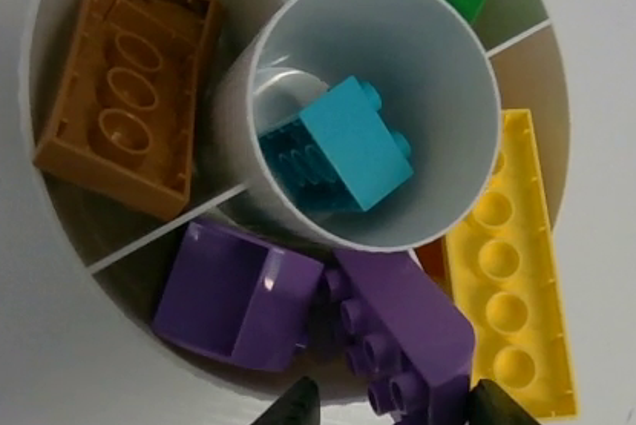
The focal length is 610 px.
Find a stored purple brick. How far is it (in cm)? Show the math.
Pixel: (238, 293)
Endpoints: (171, 274), (303, 323)
Size in the image = √((303 − 171)² + (323 − 274)²) = 141 px
True size ≈ 3.4 cm
Depth = focal length × true size / size in the image = 610 × 3.4 / 141 = 14.7 cm
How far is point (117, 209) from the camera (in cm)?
14.7
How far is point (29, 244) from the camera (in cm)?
21.0
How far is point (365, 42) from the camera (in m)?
0.151
